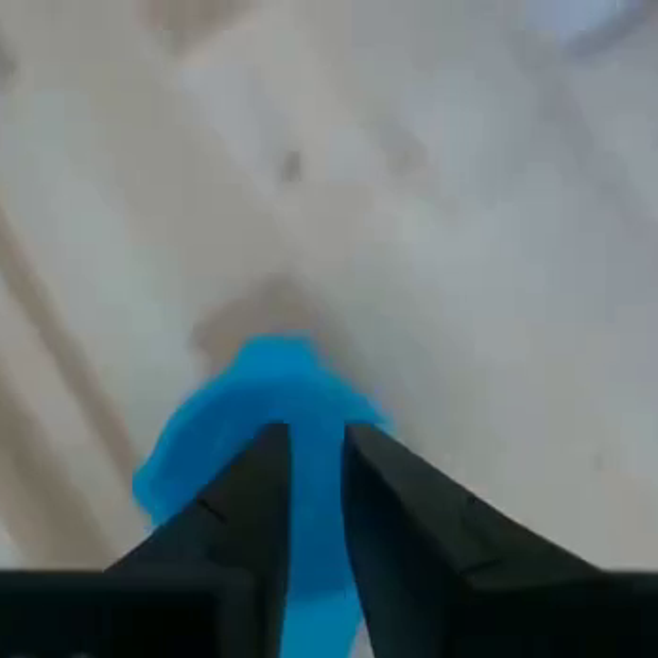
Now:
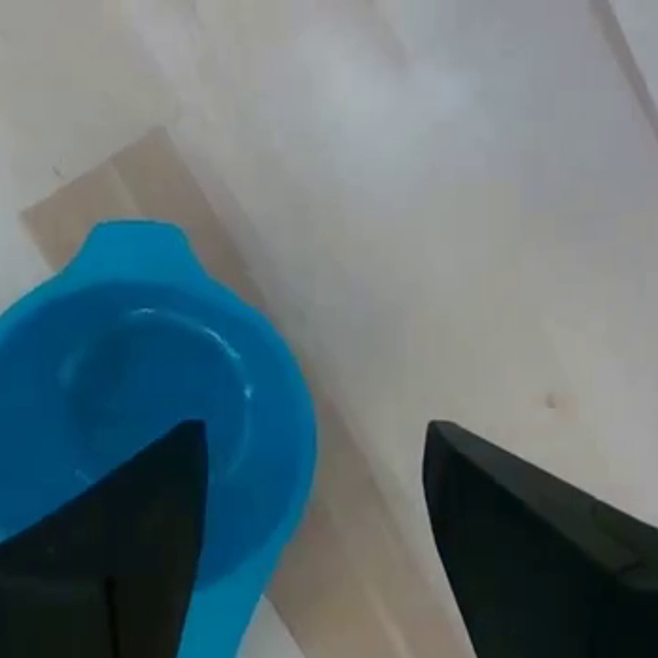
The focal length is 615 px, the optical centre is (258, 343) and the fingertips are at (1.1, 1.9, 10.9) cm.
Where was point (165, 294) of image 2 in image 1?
[295, 384]
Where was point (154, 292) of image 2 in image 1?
[287, 383]
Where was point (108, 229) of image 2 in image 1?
[257, 340]
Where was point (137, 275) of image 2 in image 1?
[279, 374]
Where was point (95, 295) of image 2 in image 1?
[248, 388]
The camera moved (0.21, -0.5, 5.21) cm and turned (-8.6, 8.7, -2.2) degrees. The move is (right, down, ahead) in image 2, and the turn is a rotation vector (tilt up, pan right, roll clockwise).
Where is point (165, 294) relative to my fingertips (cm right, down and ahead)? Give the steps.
Match in image 1: (295, 384)
Lens distortion: small
Corrected for the turn = (295, 384) rotated by (8.6, -8.7, 2.2) degrees = (201, 291)
Shift in x = 201 - 165 = 36 px
Pixels from centre = 201 - 258 = -57 px
Depth = (focal length * move right - pixels from centre * move ahead) / shift = (615 * 0.21 - (-57) * 5.21) / 36 = (129.15 - (-296.97)) / 36 = 426.12 / 36 = 11.8 cm
Right of the camera = (x - centre x) * depth / focal length = (165 - 258) * 11.8 / 615 = -1.8 cm
Down from the camera = (y - centre y) * depth / focal length = (294 - 343) * 11.8 / 615 = -0.9 cm
From the fingertips = (right, down, depth) - fingertips = (-1.8, -0.9, 11.8) - (1.1, 1.9, 10.9) = (-2.9, -2.8, 0.9) cm
Would closing now pinch that exact spot? no
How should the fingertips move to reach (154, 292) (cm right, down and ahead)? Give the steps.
Match in image 1: (287, 383)
Lens distortion: small
Corrected for the turn = (287, 383) rotated by (8.6, -8.7, 2.2) degrees = (193, 290)
Shift in x = 193 - 154 = 39 px
Pixels from centre = 193 - 258 = -65 px
Depth = (focal length * move right - pixels from centre * move ahead) / shift = (615 * 0.21 - (-65) * 5.21) / 39 = (129.15 - (-338.65)) / 39 = 467.8 / 39 = 12.0 cm
Right of the camera = (x - centre x) * depth / focal length = (154 - 258) * 12.0 / 615 = -2.0 cm
Down from the camera = (y - centre y) * depth / focal length = (292 - 343) * 12.0 / 615 = -1.0 cm
From the fingertips = (right, down, depth) - fingertips = (-2.0, -1.0, 12.0) - (1.1, 1.9, 10.9) = (-3.1, -2.9, 1.1) cm
Would closing now pinch that exact spot? no
